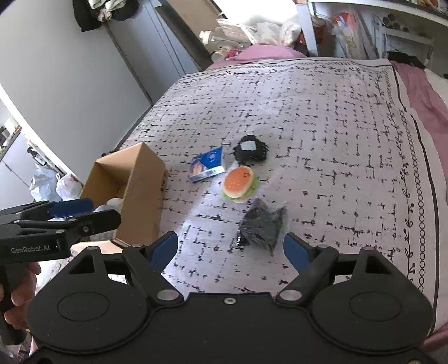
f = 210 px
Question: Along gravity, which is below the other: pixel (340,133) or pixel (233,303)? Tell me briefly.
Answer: Of pixel (340,133) and pixel (233,303), pixel (340,133) is lower.

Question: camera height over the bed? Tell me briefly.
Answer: The camera is 10.4 inches above the bed.

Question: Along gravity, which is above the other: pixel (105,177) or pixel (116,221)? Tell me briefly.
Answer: The one that's higher is pixel (116,221).

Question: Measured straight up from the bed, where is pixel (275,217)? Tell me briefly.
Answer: Relative to the bed, the height of pixel (275,217) is 1.4 inches.

